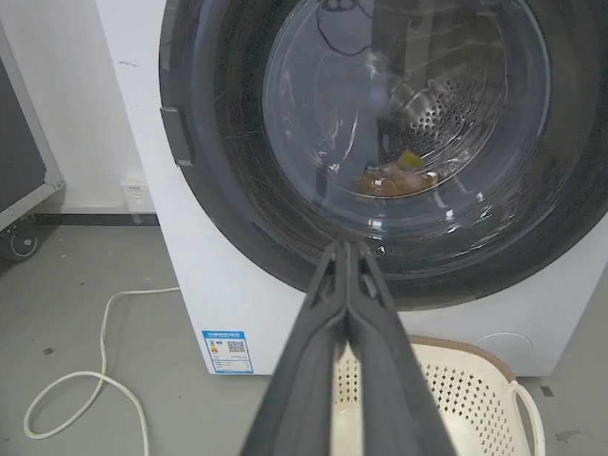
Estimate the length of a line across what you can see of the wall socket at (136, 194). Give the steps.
True size ≈ 10.9 cm
Edges: (132, 179), (142, 213)
Size in pixels = √((142 - 132)² + (213 - 179)²) = 35 px
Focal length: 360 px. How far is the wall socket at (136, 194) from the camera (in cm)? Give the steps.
Distance = focal length · true size / size in pixels = 360 · 10.9 / 35 = 112.1 cm
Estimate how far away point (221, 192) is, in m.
0.410
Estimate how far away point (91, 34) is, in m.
0.850
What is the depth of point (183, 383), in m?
0.658
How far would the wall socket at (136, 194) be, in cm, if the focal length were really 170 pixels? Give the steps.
Distance = focal length · true size / size in pixels = 170 · 10.9 / 35 = 52.9 cm
